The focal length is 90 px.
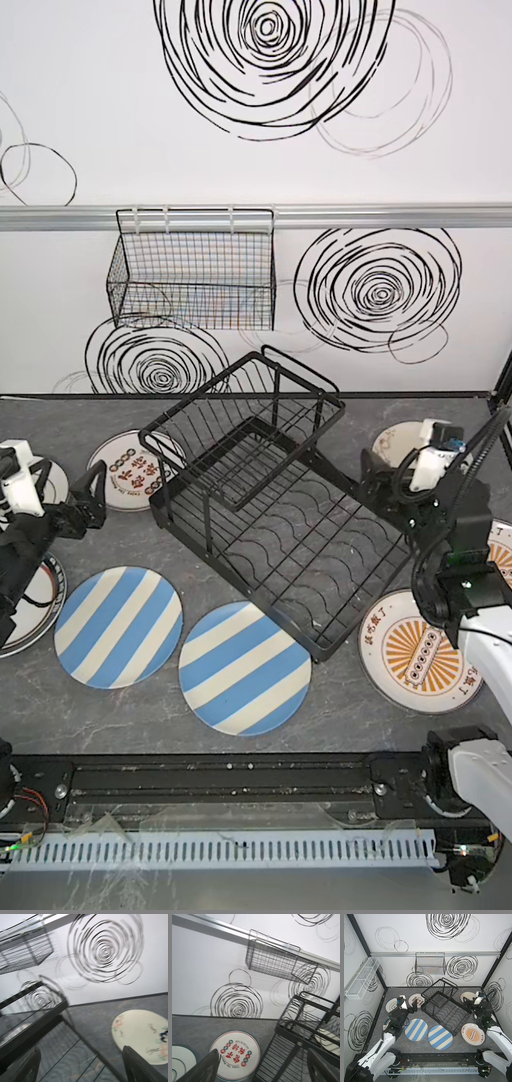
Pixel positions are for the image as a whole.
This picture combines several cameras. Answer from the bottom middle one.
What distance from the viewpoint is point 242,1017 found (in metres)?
0.64

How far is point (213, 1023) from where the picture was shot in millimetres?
499

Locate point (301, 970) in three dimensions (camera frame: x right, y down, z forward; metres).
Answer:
(0.282, -0.161, 0.562)

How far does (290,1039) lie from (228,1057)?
282mm

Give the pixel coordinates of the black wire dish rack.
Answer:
(304, 1030)

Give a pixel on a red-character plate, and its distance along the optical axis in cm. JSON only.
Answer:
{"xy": [237, 1053], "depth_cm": 38.4}

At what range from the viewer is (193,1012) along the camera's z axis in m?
0.56

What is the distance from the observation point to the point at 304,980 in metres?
0.60

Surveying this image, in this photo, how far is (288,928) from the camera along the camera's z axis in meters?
0.45

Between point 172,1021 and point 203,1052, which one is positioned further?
point 172,1021

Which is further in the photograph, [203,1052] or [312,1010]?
[312,1010]

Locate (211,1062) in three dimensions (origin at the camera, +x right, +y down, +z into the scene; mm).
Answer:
(-38, 51, 83)

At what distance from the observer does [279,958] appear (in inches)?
19.13

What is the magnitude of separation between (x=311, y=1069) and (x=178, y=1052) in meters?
0.43

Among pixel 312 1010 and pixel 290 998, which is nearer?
pixel 290 998

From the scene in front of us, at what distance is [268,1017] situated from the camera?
0.67 meters

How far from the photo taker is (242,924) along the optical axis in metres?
0.41

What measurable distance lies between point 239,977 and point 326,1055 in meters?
0.47

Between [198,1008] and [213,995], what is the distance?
0.11 meters
